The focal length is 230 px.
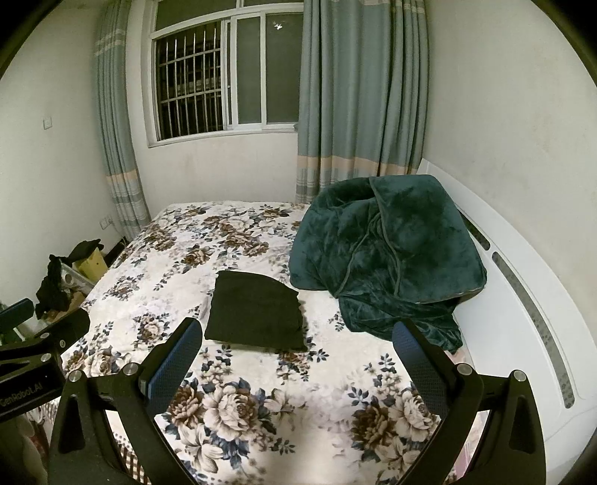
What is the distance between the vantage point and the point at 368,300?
2.818 ft

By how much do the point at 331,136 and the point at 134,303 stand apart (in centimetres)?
149.5

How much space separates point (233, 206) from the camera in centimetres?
151.7

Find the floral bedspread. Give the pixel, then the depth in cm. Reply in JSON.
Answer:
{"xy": [179, 254], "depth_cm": 112.0}

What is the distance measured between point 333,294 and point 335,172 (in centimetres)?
96.1

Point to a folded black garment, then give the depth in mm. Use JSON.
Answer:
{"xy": [258, 312], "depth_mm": 743}

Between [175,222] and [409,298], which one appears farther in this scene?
[175,222]

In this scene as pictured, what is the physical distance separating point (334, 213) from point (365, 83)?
0.92 metres

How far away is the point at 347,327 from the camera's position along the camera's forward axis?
32.38 inches

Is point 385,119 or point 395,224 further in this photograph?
point 385,119

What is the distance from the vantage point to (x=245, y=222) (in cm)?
135.3

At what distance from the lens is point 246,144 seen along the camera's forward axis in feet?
4.96

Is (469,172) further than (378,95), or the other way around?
(378,95)

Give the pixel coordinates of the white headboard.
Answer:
(522, 299)

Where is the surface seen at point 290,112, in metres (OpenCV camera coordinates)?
(-0.040, -1.004, 1.459)

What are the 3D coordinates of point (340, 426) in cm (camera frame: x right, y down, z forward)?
(13.0, 52.2, 53.0)

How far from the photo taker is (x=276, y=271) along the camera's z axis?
1.05 m

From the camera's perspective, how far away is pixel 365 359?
71.9 cm

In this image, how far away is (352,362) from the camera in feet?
2.33

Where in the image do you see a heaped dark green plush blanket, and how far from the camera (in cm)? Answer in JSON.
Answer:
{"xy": [388, 250], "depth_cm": 89.3}

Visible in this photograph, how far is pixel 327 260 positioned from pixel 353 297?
0.20m
